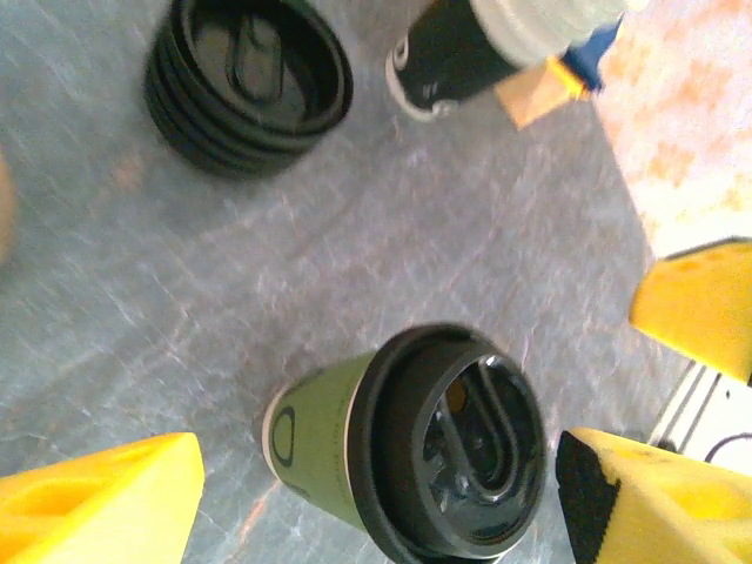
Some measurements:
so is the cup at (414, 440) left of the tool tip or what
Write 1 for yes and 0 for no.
0
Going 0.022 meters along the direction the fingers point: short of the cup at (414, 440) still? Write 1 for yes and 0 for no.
1
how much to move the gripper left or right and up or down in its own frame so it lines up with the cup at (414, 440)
right 0.012 meters, then down 0.033 meters
